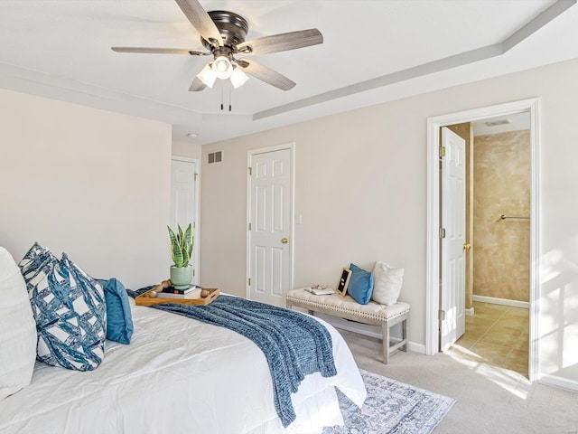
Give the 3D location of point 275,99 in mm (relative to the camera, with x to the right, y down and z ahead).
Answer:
(-134, -1204, 3666)

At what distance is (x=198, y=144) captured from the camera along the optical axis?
546 centimetres

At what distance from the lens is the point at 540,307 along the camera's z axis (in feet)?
8.65

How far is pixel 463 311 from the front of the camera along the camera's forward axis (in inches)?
149

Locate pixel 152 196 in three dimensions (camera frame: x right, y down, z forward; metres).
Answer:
(-1.57, -0.23, 4.12)

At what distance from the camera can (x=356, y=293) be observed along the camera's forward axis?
3.24 metres

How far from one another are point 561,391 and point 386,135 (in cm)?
244

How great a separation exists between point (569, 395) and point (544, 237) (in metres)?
1.08

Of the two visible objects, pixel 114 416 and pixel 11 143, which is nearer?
pixel 114 416

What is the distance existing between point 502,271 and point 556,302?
9.72 ft

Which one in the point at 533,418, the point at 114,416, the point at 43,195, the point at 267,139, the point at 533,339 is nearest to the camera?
the point at 114,416

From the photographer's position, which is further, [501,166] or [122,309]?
[501,166]

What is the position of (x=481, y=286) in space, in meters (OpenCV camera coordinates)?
(2.93, 1.05, 5.45)

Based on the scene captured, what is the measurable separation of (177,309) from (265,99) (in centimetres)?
239

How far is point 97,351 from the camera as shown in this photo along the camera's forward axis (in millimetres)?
1417

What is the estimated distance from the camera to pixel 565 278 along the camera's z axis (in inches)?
100

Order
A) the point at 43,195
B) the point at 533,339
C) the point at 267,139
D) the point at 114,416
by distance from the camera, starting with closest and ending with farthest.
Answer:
the point at 114,416 → the point at 533,339 → the point at 43,195 → the point at 267,139

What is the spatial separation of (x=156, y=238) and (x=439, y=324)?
312 centimetres

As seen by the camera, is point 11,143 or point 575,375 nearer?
point 575,375

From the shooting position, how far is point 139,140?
13.2ft

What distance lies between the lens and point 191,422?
1297 mm

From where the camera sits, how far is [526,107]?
2719mm

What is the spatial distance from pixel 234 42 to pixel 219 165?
3152 millimetres
